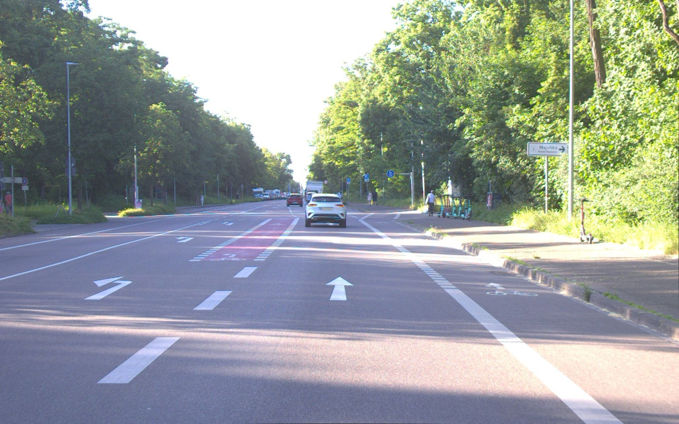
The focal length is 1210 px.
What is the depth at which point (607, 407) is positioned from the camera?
29.1 ft

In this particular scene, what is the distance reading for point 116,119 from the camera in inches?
2686

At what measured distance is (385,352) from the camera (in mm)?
11646

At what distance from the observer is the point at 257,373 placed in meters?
10.2

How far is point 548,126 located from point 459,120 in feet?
60.7

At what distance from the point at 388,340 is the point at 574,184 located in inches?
1272

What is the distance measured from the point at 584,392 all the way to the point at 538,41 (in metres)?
49.6

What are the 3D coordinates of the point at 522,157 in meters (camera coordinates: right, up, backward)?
(7.85, 2.12, -51.38)

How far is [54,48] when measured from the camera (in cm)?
7071

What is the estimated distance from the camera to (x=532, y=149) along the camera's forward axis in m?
50.8

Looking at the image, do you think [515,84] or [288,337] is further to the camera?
[515,84]

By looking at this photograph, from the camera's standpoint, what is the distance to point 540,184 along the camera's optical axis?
51.4 m

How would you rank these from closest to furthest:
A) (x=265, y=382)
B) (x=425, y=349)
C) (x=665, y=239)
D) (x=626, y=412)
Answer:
(x=626, y=412), (x=265, y=382), (x=425, y=349), (x=665, y=239)

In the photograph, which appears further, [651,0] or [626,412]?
[651,0]

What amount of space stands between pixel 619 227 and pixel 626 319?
17.9 metres

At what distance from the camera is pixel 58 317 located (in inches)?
581

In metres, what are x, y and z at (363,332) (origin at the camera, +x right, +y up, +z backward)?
(0.29, -1.37, -13.36)

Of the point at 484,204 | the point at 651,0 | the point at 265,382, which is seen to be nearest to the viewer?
the point at 265,382

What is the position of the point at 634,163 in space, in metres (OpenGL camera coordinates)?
(8.69, 1.29, -35.41)

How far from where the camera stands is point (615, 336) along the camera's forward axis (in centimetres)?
1346

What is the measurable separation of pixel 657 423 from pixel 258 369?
358 cm

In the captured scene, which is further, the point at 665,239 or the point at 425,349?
the point at 665,239

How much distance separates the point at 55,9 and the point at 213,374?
68505 millimetres
